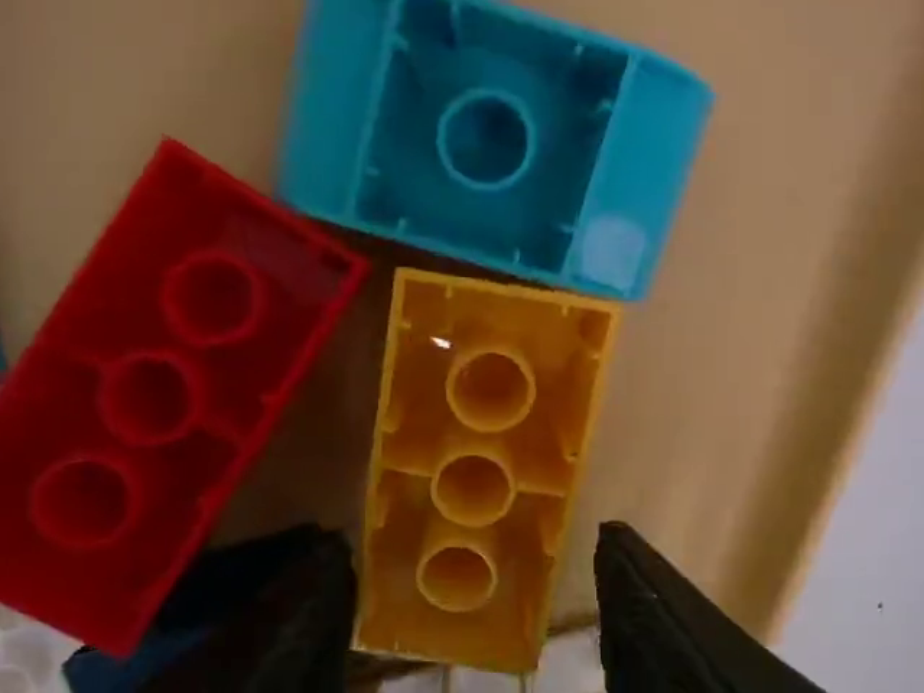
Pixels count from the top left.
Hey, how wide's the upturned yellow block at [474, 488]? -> Around 1.2 in.
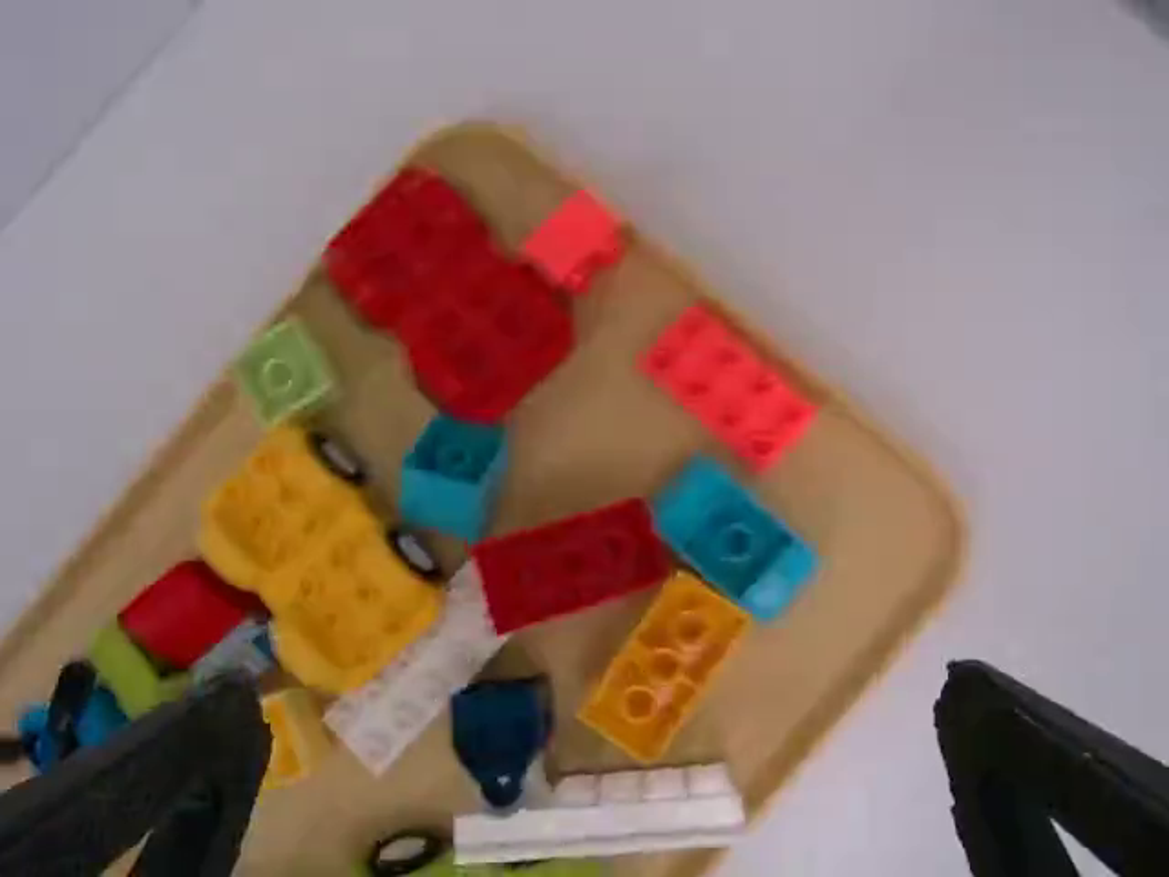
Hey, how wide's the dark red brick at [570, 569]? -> Around 1.2 in.
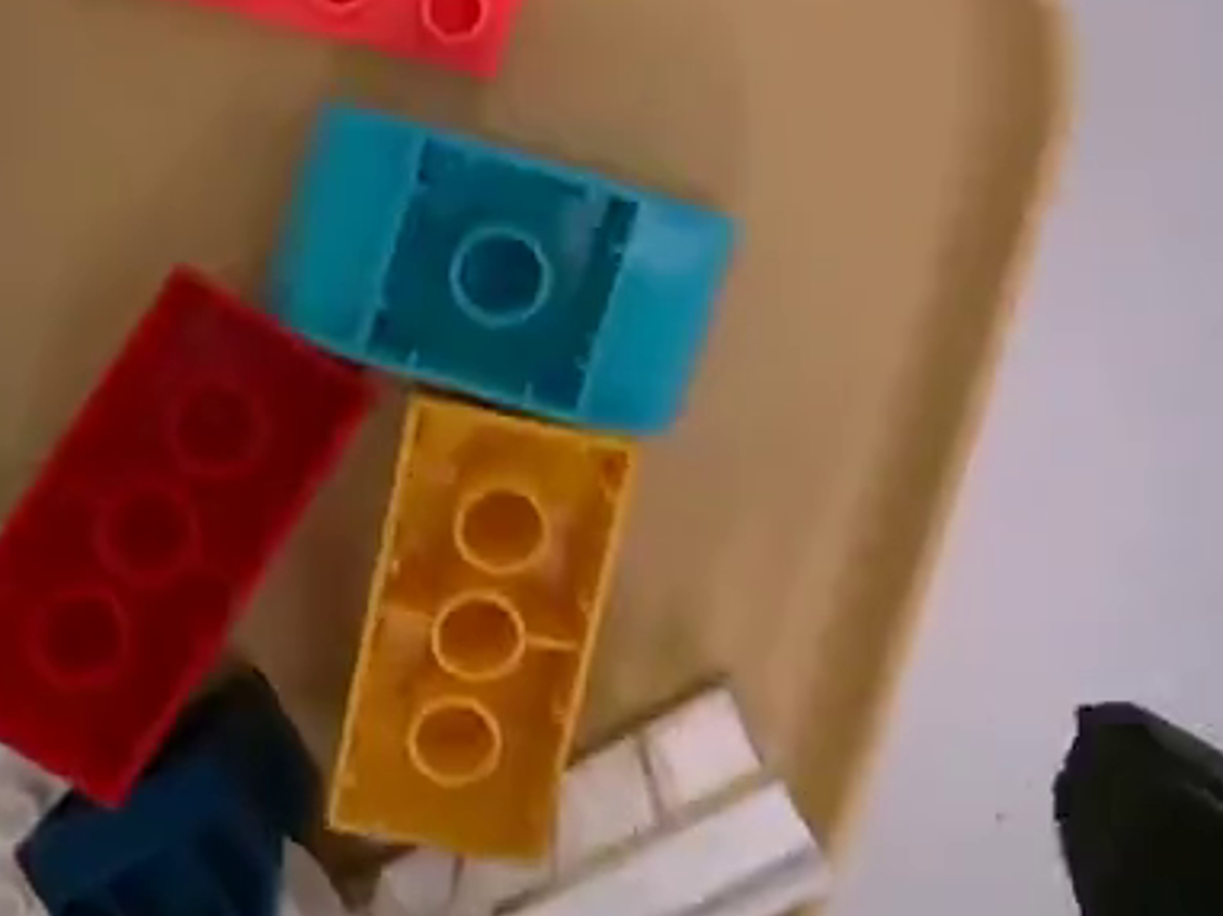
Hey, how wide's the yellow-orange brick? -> Around 1.3 in.
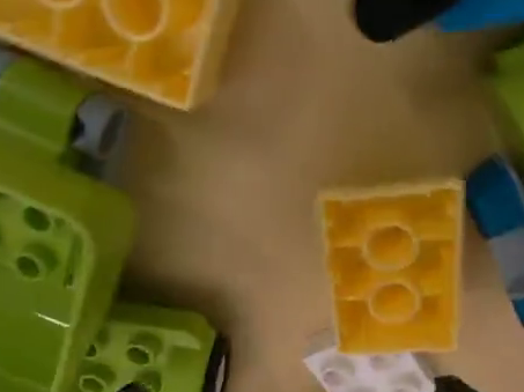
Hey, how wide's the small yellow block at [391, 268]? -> Around 1.3 in.
